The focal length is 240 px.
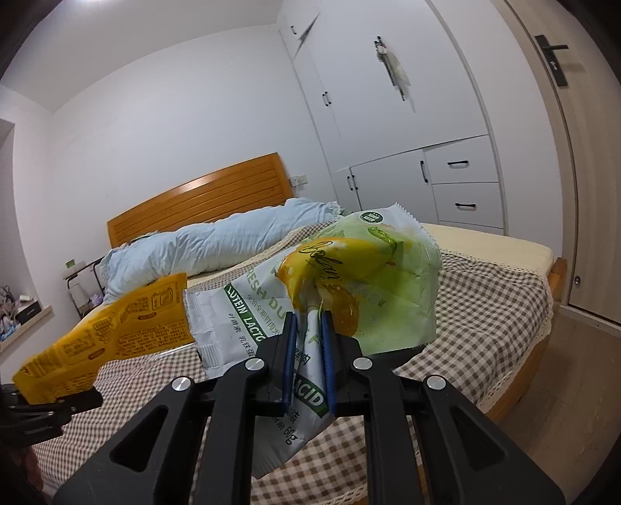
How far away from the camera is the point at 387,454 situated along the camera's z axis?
39 millimetres

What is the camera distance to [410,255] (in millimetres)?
114

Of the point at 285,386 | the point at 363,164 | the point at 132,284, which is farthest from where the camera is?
the point at 363,164

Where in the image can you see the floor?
(562, 369)

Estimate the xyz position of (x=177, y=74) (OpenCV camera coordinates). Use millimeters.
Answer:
(-1321, -1832, 1586)

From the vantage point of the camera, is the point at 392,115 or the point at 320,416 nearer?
the point at 320,416

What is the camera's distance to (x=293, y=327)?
0.101 metres

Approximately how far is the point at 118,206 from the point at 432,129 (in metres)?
2.470

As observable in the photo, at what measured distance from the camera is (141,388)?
11.30 inches

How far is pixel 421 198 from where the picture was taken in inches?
47.72

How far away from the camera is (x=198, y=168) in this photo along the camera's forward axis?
1857 mm

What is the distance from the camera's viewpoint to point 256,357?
0.258 ft

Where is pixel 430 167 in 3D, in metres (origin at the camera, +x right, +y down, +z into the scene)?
(0.621, -0.460, 1.054)

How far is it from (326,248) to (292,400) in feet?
0.231

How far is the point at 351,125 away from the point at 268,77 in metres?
1.148

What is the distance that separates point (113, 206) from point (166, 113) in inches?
39.61

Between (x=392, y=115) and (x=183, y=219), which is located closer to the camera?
(x=392, y=115)

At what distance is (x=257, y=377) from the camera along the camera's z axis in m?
0.071
